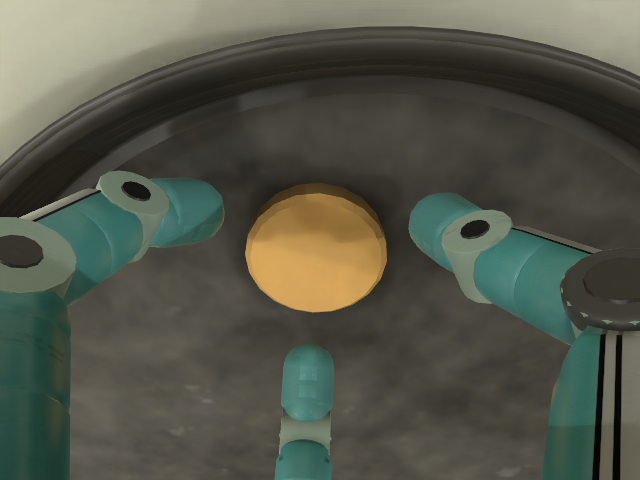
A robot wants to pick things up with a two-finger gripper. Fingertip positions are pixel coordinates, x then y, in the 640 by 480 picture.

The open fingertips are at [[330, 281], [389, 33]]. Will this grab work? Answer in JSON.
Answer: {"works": false, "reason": "finger_hits_object"}

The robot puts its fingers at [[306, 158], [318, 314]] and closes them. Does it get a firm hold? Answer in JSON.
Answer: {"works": true}

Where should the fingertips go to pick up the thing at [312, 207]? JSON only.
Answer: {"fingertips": [[217, 240], [415, 248]]}

